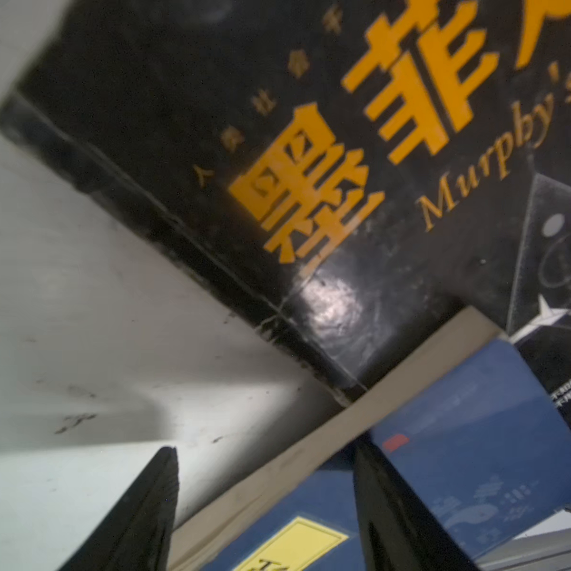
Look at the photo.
> Should the hand be moved left or right to match up with the yellow label?
right
> Is the book seen at (378, 163) to the gripper's left or to its right?
right
> Quick one: depth of the yellow label? (Unit: inches) Leave out the unit.
5.0
